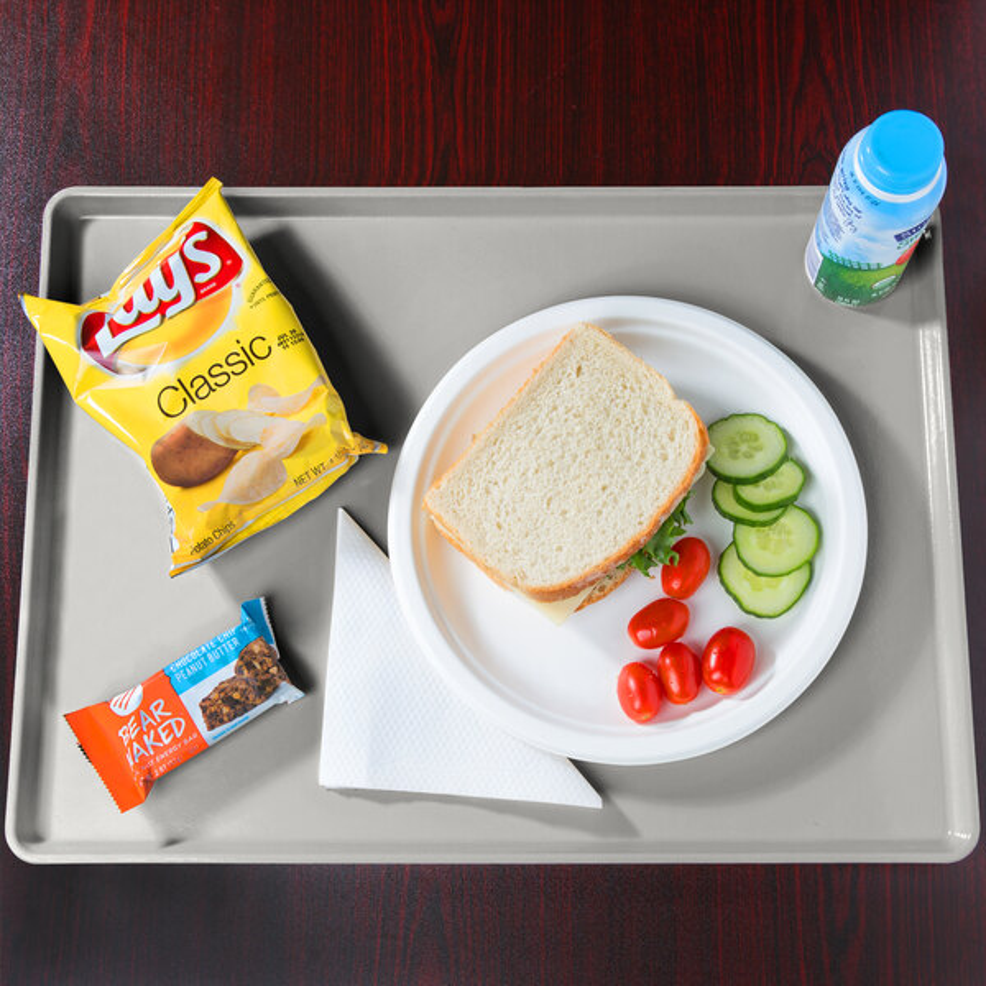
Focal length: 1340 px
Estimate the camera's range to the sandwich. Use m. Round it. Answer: 0.65 metres
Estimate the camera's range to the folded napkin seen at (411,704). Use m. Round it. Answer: 0.64 metres
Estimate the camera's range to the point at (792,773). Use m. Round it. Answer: 0.65 metres
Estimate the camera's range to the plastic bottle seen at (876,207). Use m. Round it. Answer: 0.58 metres
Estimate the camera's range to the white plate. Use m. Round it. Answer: 0.66 metres
